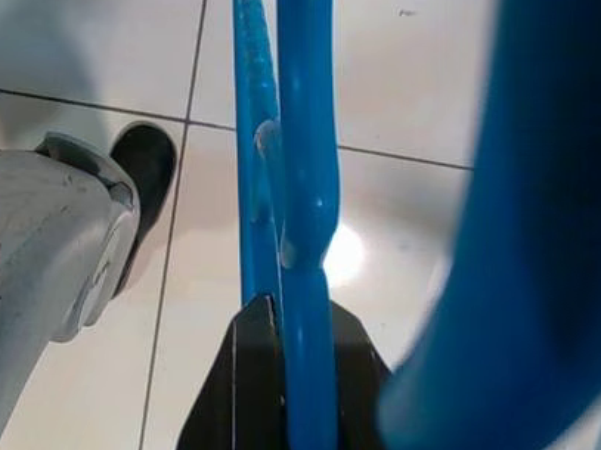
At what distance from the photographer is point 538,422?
67 millimetres

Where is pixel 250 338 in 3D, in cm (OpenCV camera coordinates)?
(-0.7, 1.5, 8.1)

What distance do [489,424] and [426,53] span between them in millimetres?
607

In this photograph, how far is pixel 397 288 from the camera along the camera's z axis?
67.7 cm

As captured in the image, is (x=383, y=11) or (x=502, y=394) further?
(x=383, y=11)

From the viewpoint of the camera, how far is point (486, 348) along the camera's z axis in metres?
0.067

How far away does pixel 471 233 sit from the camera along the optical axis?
70 mm

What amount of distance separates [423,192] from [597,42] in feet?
2.009

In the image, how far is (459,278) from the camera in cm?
7.1

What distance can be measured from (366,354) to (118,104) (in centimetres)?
58.0

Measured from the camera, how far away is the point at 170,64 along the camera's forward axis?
60.5 cm

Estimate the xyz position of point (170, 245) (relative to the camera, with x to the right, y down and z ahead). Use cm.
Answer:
(-14.2, 2.1, 63.6)

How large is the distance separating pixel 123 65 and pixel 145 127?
0.067 meters

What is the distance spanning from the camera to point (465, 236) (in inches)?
2.82

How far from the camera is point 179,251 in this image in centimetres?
63.8

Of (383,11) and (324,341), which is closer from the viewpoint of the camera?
(324,341)

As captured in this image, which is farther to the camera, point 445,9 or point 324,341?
point 445,9
